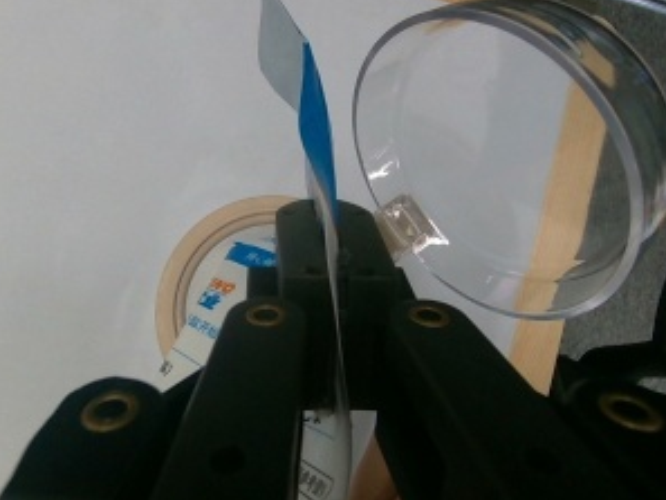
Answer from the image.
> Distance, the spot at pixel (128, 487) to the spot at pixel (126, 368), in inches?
~8.2 in
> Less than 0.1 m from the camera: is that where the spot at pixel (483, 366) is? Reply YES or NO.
YES
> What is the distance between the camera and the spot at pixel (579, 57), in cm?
~8.8 cm
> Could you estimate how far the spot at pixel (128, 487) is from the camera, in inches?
~2.0 in
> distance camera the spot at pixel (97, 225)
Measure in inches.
~9.7 in
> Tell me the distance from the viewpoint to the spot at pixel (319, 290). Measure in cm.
~9.0 cm
